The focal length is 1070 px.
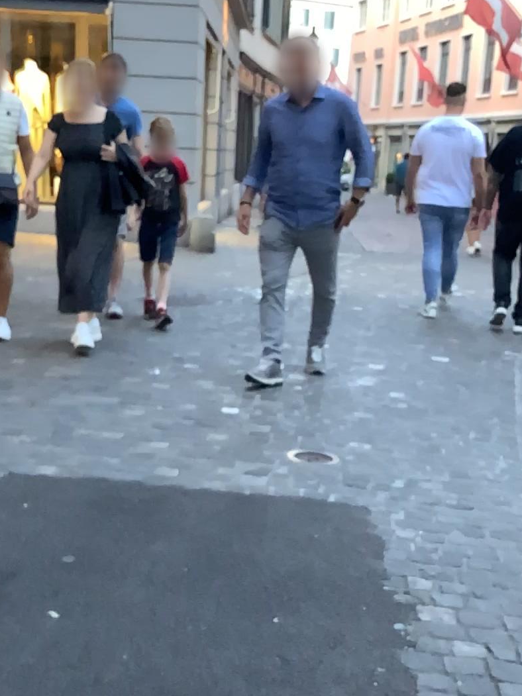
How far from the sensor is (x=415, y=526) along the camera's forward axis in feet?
11.5

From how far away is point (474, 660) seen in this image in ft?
8.42

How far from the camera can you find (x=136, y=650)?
2.47 metres

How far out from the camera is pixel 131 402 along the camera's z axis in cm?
485

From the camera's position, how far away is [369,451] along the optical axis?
169 inches

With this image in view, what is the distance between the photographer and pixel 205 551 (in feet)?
10.3

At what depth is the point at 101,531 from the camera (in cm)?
323

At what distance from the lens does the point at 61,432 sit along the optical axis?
4306mm

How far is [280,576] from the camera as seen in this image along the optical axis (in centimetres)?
299
